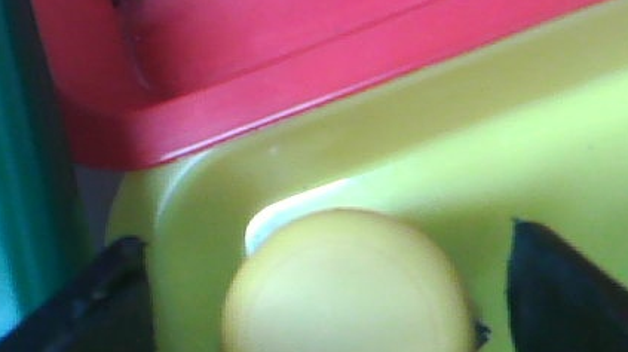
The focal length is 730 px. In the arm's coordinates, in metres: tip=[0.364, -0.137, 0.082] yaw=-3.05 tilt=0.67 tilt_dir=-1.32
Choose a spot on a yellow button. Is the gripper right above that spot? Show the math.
Yellow button: at (351, 333)
Going straight down, the gripper lands at: (340, 287)
Offset right in the image ≈ 0.002 m
Offset up in the image ≈ -0.007 m
Image right, in the arm's axes = (cos(yaw), sin(yaw)) = (cos(-3.05), sin(-3.05)) = (-0.996, -0.091)
Image up, in the arm's axes = (-sin(yaw), cos(yaw)) = (0.091, -0.996)
Move = offset right * image right + offset up * image up = 0.002 * (-0.996, -0.091) + (-0.007) * (0.091, -0.996) = (-0.003, 0.007) m
Target = tip + move = (0.364, -0.137) + (-0.003, 0.007) = (0.361, -0.130) m
Length of the move = sqrt((-0.003)^2 + 0.007^2) = 0.008 m
Lined up (within 0.02 m)? 0.008 < 0.02, so yes
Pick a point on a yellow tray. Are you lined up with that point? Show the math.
Yellow tray: at (624, 193)
Going straight down, the gripper lands at: (340, 287)
Offset right in the image ≈ 0.061 m
Offset up in the image ≈ 0.022 m
Image right, in the arm's axes = (cos(yaw), sin(yaw)) = (cos(-3.05), sin(-3.05)) = (-0.996, -0.091)
Image up, in the arm's axes = (-sin(yaw), cos(yaw)) = (0.091, -0.996)
Move = offset right * image right + offset up * image up = 0.061 * (-0.996, -0.091) + 0.022 * (0.091, -0.996) = (-0.059, -0.027) m
Target = tip + move = (0.364, -0.137) + (-0.059, -0.027) = (0.305, -0.164) m
Length of the move = sqrt((-0.059)^2 + (-0.027)^2) = 0.065 m
Lined up (within 0.02 m)? 0.065 >= 0.02, so no
